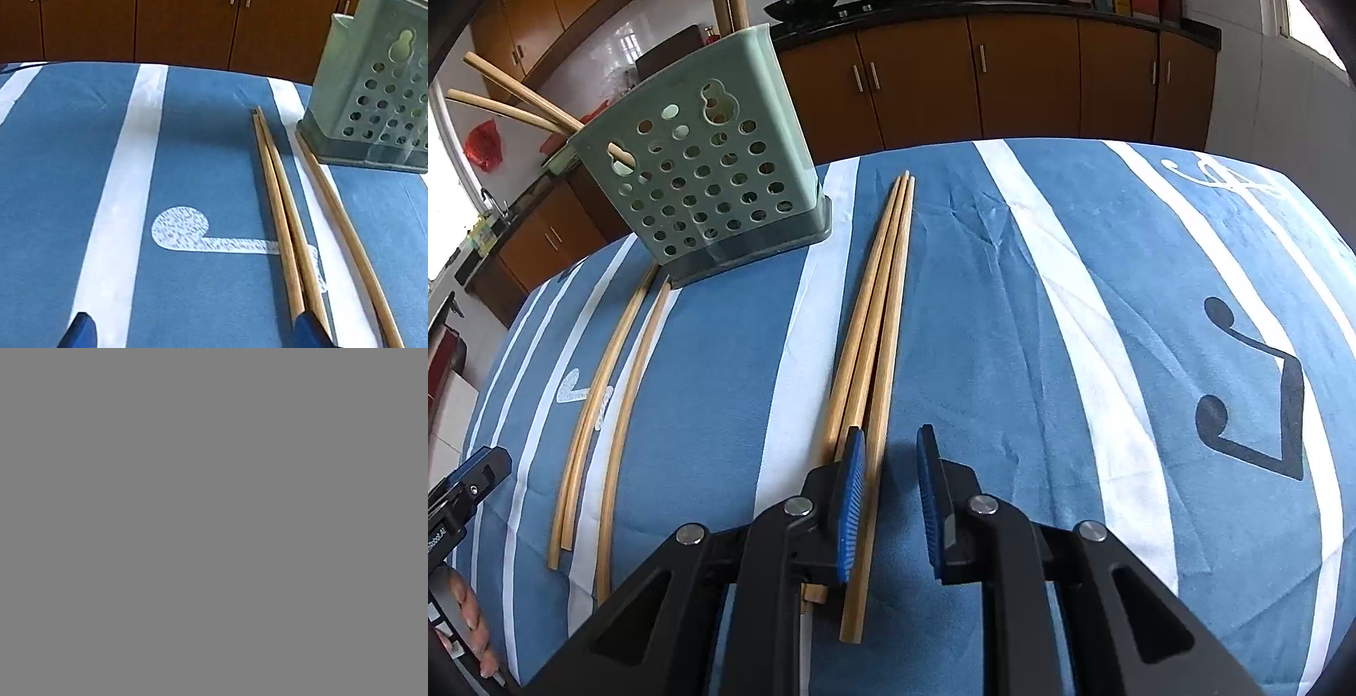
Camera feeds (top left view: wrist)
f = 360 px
less depth (the spot at [6, 70] vs the blue-and-white striped tablecloth at [23, 210]): the blue-and-white striped tablecloth at [23, 210]
the green perforated utensil holder at [398, 99]/the single curved stick at [363, 257] closer to camera: the single curved stick
the spot at [51, 317] vs the spot at [314, 61] farther: the spot at [314, 61]
the spot at [41, 320] z-depth: 143mm
the single curved stick at [363, 257] → the blue-and-white striped tablecloth at [23, 210] length: 205mm
the spot at [28, 45] depth from viewpoint: 1276mm
the spot at [237, 286] or the spot at [236, 90] farther away: the spot at [236, 90]
